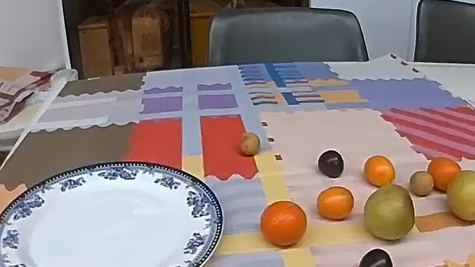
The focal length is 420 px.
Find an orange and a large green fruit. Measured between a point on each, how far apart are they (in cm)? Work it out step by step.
Orange: pixel (284, 220), depth ≈ 34.0 cm
Large green fruit: pixel (387, 214), depth ≈ 32.7 cm
Offset in the image plane ≈ 8.8 cm
Depth offset = 34.0 - 32.7 = 1.3 cm
Straight-line distance = sqrt(offset in the image plane^2 + depth offset^2) = sqrt(8.8^2 + 1.3^2) = 8.9 cm
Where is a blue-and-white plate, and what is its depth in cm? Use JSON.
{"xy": [106, 235], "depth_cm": 37.4}
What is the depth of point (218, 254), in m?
0.350
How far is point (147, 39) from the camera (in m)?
1.507
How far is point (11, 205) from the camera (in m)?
0.402
